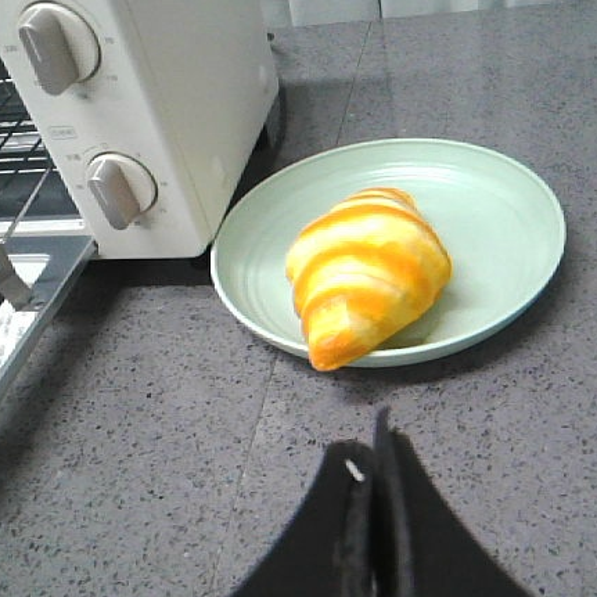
Which direction, right or left, would a robot push the pale green plate at x=497, y=220 to get it to the bread?
A. left
B. right
A
Is the bread over 1.5 inches wide?
A. Yes
B. No
A
